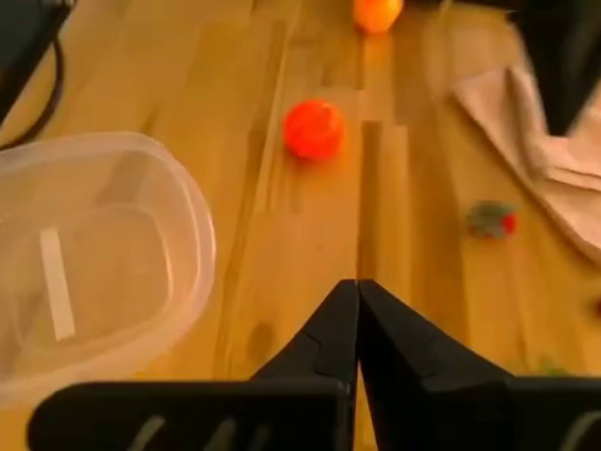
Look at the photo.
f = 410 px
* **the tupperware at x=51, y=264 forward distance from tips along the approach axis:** 16 cm
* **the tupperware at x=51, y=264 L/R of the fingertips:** Left
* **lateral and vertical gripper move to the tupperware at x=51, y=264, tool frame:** Left: 21 cm, then down: 7 cm
